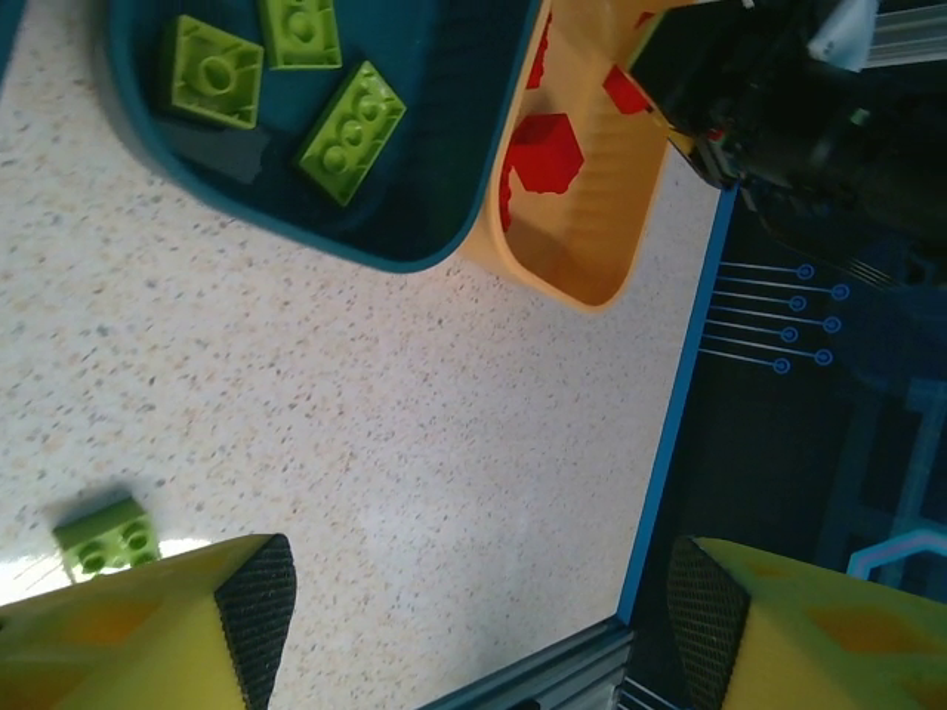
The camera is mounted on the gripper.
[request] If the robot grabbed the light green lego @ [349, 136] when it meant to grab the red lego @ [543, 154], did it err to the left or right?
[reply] Left.
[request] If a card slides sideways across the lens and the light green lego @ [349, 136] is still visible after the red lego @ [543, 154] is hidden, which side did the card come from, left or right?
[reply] Right.
